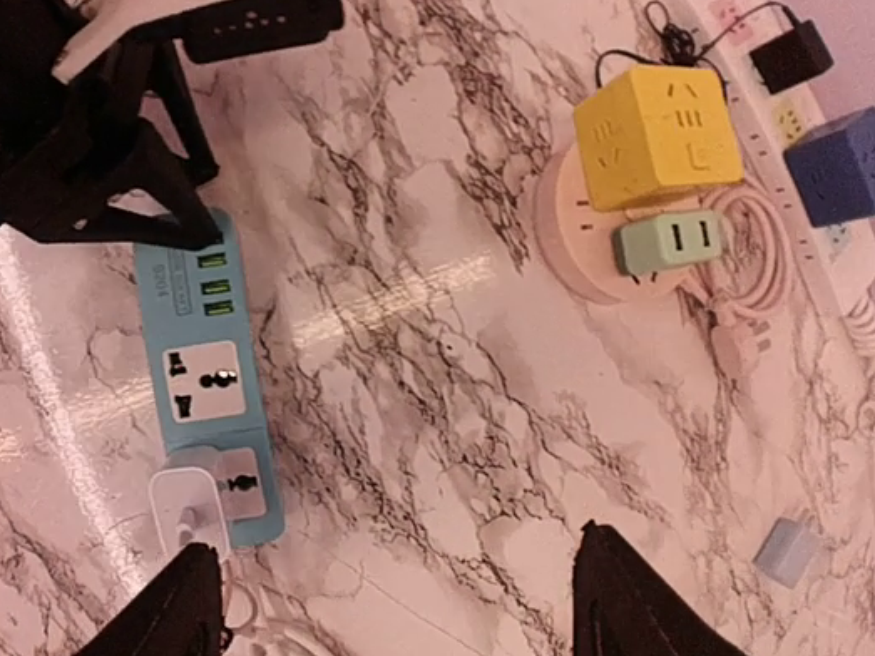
Prompt: Which arrow key, left or right, moves a cursor on this image from the teal plastic power strip toward the blue cube at pixel x=844, y=166? Answer in JSON.
Response: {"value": "right"}

Prompt: Pick the item nearer the photo's left edge: the teal plastic power strip or the blue cube at pixel x=844, y=166? Answer in JSON.
Response: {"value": "the teal plastic power strip"}

